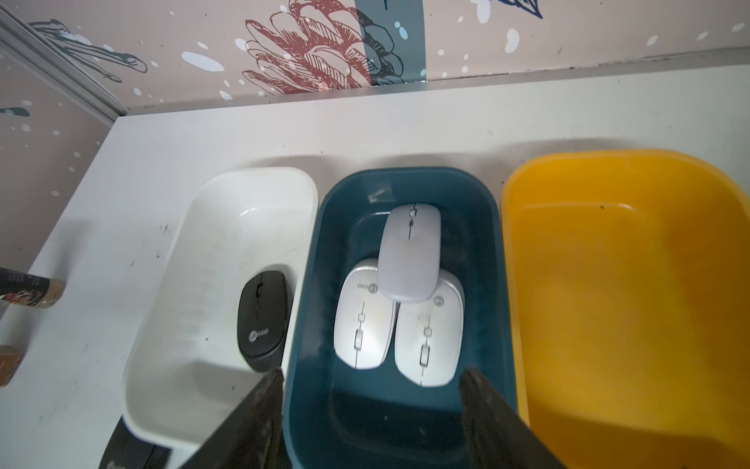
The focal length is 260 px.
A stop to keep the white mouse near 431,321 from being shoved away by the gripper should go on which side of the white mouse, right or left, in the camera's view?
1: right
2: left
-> 1
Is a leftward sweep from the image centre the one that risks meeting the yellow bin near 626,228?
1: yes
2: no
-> 2
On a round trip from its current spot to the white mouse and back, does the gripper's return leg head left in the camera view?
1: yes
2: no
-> 1
